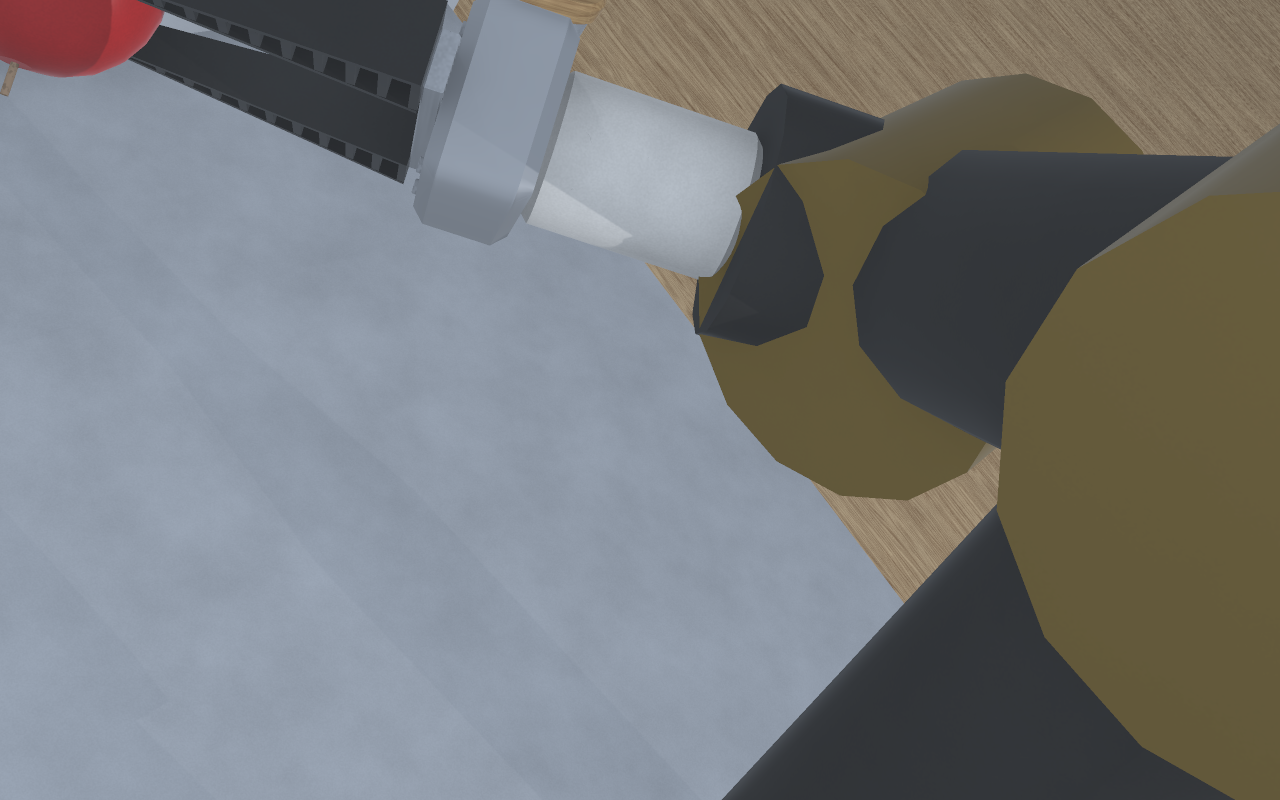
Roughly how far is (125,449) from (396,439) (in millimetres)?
134

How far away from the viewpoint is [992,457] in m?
2.40

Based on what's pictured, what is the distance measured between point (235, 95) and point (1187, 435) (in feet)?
1.22

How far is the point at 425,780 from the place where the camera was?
2.303 ft

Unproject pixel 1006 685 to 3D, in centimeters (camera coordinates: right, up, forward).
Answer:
(7.2, -5.6, 32.1)

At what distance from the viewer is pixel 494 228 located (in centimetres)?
51.7

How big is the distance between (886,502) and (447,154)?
5.954 feet

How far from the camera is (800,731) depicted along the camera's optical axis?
1.296ft

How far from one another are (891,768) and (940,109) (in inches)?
9.69

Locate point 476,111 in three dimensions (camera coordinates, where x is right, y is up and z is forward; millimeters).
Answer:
(-47, 83, 468)

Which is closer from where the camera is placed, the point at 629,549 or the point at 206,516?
the point at 206,516

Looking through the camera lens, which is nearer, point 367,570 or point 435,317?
point 367,570

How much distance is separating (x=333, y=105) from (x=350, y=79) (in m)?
0.08

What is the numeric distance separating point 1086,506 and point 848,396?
231mm

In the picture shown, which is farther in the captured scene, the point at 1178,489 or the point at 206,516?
the point at 206,516

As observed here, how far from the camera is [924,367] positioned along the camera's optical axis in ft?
1.43

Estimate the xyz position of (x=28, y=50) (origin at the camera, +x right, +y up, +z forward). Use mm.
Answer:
(-179, 102, 477)

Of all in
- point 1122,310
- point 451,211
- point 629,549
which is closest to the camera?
point 1122,310

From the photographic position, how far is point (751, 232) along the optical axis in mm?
492

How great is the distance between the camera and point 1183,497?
0.26 meters

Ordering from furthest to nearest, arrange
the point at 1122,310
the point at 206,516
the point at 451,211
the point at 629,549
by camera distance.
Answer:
the point at 629,549 → the point at 206,516 → the point at 451,211 → the point at 1122,310

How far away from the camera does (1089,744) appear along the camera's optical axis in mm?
311

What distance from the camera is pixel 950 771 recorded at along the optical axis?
33.5 cm
